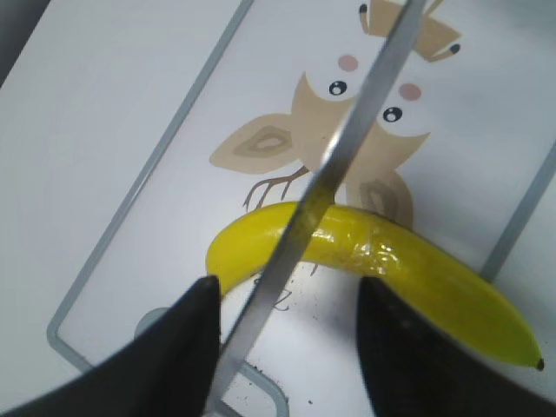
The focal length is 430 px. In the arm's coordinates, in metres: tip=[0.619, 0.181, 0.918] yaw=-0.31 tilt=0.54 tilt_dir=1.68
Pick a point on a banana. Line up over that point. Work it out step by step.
Banana: pixel (354, 241)
Spot straight below the gripper: (340, 273)
Gap right in the picture: about 0.012 m
Gap up in the picture: about 0.019 m
Picture right, in the arm's axes = (cos(yaw), sin(yaw)) = (cos(-0.31), sin(-0.31)) = (0.952, -0.305)
Picture up, in the arm's axes = (-sin(yaw), cos(yaw)) = (0.305, 0.952)
Move = gap right * picture right + gap up * picture up = 0.012 * (0.952, -0.305) + 0.019 * (0.305, 0.952) = (0.017, 0.014) m
New position = tip + move = (0.619, 0.181) + (0.017, 0.014) = (0.636, 0.195) m
Length of the move = sqrt(0.017^2 + 0.014^2) = 0.022 m
Already lined up (within 0.02 m)? 0.022 >= 0.02, so no
